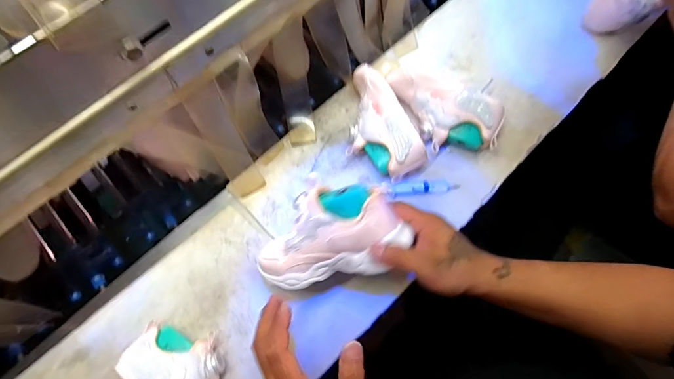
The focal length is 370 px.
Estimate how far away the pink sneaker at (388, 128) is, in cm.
56.8
